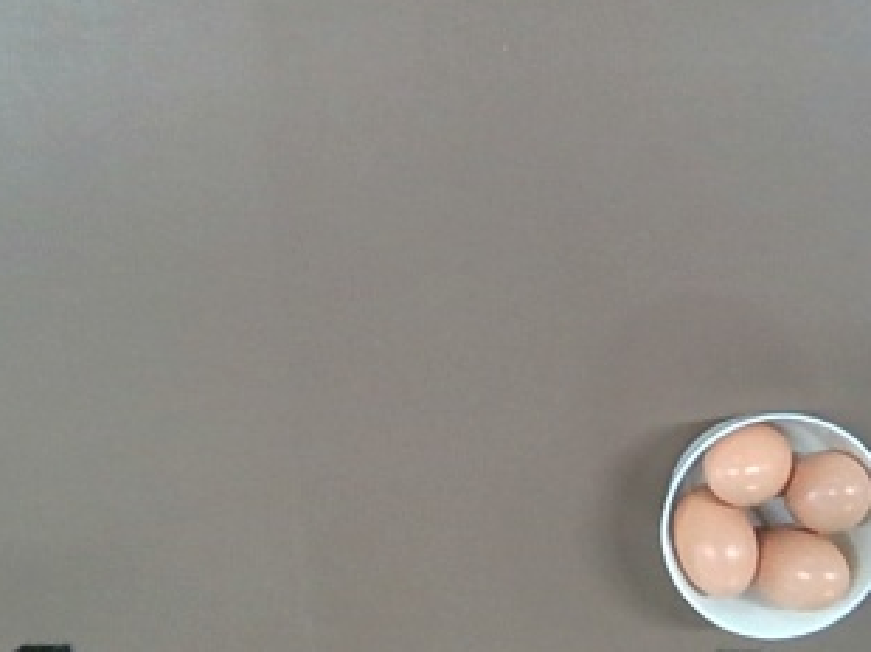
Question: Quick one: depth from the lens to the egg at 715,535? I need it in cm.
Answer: It's roughly 54.6 cm from the lens.

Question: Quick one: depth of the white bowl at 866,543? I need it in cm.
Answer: It's roughly 55.1 cm from the lens.

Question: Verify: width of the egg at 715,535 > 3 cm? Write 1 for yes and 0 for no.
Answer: 1

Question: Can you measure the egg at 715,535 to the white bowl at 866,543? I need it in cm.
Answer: It's about 7.9 cm.

